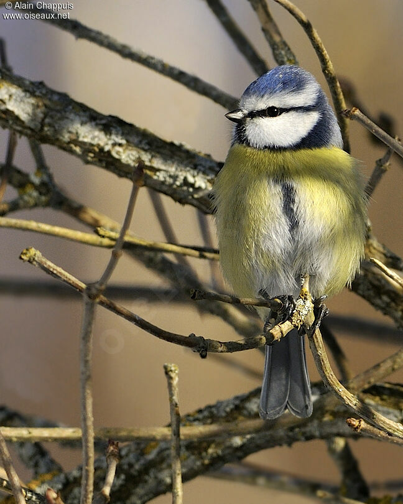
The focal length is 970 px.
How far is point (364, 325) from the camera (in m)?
0.41
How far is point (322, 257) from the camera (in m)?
0.34
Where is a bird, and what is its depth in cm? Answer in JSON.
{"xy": [287, 214], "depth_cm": 33.6}
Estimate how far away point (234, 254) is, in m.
0.35
